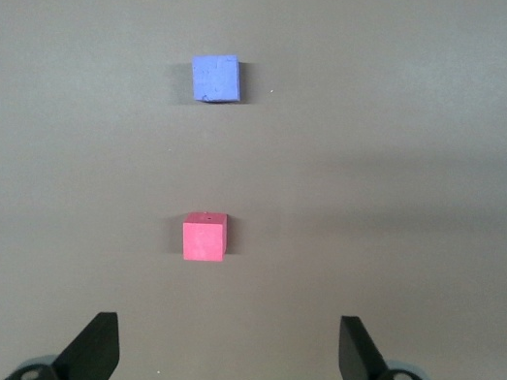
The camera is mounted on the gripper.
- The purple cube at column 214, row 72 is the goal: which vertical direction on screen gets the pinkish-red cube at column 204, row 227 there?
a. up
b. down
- a. up
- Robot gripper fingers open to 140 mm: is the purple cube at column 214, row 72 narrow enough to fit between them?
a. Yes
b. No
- a. Yes
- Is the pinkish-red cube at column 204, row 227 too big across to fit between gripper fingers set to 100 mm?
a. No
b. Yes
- a. No
